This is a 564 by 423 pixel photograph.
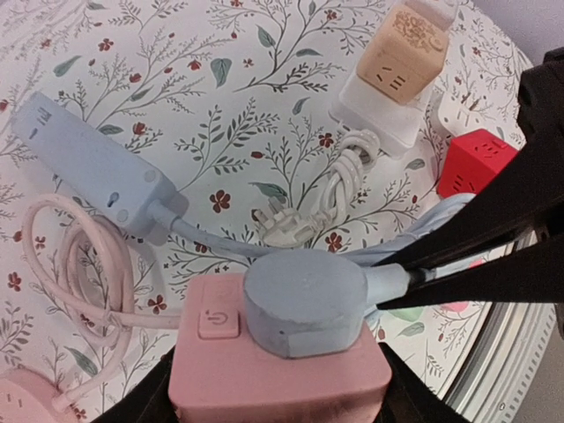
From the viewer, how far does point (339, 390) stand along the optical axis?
65 mm

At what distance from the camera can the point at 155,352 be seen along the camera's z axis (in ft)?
0.646

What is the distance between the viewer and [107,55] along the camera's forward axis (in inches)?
9.12

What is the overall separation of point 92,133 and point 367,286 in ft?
0.636

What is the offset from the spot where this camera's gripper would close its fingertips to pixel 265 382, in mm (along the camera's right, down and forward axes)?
(-4, -9, -26)

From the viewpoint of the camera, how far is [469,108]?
303 mm

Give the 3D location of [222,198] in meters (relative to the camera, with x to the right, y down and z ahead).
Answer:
(-0.044, -0.007, 0.229)

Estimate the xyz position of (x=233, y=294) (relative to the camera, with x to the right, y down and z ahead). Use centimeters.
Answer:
(-1.6, 3.0, 9.8)

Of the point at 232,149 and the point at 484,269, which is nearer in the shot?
the point at 484,269

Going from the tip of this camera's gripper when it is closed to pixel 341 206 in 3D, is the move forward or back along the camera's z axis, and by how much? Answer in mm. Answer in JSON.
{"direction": "forward", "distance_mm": 116}

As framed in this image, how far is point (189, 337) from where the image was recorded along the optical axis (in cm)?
7.9

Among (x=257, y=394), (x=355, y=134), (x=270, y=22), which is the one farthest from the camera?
(x=270, y=22)

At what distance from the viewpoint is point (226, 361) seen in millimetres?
72

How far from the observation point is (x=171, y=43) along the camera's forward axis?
0.807 feet

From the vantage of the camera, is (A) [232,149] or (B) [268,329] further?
(A) [232,149]

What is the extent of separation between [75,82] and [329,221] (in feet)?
0.855

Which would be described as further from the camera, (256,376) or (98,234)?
(98,234)

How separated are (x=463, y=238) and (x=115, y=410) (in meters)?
0.104

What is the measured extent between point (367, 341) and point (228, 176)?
0.178 meters

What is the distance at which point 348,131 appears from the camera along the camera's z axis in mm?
251

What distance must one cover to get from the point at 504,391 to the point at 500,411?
0.029 meters

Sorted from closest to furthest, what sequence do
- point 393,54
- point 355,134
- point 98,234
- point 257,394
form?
1. point 257,394
2. point 98,234
3. point 393,54
4. point 355,134

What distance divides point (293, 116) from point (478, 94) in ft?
0.856

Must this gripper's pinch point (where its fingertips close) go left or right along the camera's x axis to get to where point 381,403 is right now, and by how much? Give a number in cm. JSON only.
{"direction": "right", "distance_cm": 2.8}

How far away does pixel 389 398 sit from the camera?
7.0cm

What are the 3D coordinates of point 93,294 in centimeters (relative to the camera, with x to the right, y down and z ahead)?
(-14.4, 6.8, 19.6)

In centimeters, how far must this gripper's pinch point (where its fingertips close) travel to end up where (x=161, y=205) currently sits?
11.8
